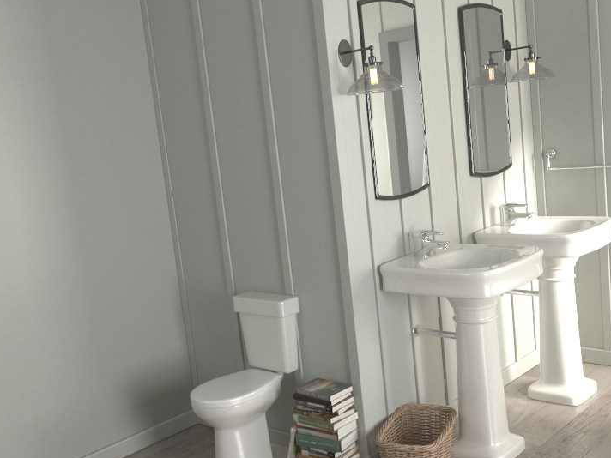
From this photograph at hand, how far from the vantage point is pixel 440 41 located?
3681 millimetres

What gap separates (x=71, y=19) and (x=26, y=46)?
11.0 inches

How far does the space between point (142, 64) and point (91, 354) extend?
57.5 inches

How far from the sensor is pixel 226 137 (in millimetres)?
3560

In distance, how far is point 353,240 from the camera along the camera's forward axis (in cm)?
319

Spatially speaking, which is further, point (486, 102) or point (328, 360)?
point (486, 102)

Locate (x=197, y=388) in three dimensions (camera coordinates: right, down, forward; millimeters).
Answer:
(-480, 712, 3344)

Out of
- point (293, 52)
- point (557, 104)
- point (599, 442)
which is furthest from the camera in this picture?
point (557, 104)

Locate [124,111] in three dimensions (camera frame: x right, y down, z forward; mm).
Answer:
(-897, -578, 3734)

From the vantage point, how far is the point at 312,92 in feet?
10.4

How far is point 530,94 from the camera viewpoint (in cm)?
438

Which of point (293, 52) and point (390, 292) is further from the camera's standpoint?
point (390, 292)

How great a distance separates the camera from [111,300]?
3.69 meters

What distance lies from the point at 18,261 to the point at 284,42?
1.51 m

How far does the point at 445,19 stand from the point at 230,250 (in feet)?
5.00

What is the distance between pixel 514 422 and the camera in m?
3.70

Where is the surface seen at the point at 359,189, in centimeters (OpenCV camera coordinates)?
(23, -17, 323)

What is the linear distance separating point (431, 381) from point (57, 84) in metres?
2.25

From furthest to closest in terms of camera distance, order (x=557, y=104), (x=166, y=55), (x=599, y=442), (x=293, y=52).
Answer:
(x=557, y=104), (x=166, y=55), (x=599, y=442), (x=293, y=52)

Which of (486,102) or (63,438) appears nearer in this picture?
(63,438)

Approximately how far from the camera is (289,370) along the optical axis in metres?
3.41

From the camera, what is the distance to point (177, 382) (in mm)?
3993

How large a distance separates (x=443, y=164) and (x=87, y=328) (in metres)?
1.89
